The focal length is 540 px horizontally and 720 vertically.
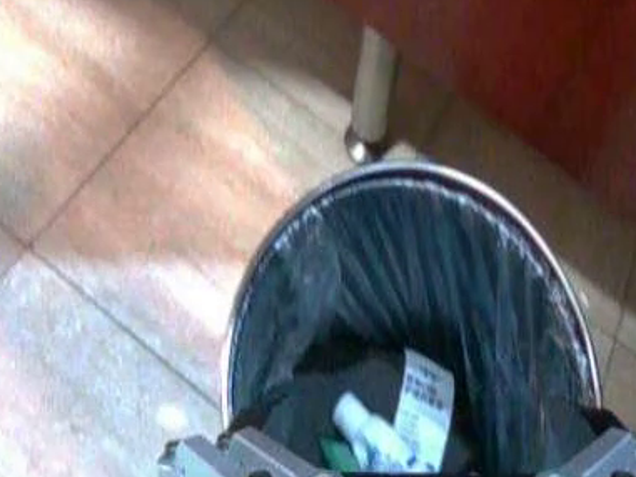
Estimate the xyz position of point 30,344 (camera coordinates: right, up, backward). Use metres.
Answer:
(-0.281, -0.079, -0.580)

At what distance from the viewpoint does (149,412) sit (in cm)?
55.9

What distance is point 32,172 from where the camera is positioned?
65.7cm

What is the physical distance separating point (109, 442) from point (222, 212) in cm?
21.8

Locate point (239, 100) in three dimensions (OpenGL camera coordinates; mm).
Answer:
(-98, 133, -719)

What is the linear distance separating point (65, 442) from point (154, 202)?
211 millimetres

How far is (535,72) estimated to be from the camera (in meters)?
0.44

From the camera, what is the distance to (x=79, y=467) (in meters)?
0.54

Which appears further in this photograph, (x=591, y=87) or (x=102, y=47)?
(x=102, y=47)

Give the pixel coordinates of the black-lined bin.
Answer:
[406,261]

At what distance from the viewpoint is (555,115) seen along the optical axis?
0.45 m

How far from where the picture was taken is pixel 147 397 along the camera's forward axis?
1.854 ft

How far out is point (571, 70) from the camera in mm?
418

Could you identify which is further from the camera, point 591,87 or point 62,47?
point 62,47

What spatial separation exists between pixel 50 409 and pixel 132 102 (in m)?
0.29

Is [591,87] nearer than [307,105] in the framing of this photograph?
Yes

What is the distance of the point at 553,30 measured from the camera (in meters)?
0.41

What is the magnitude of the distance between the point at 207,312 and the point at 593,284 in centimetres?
46.9
